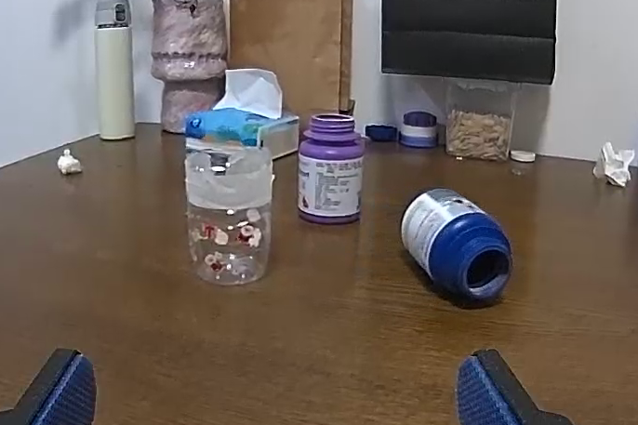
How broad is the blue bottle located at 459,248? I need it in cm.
around 6 cm
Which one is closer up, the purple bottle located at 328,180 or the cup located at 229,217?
the cup
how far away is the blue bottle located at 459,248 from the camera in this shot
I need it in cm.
around 38 cm
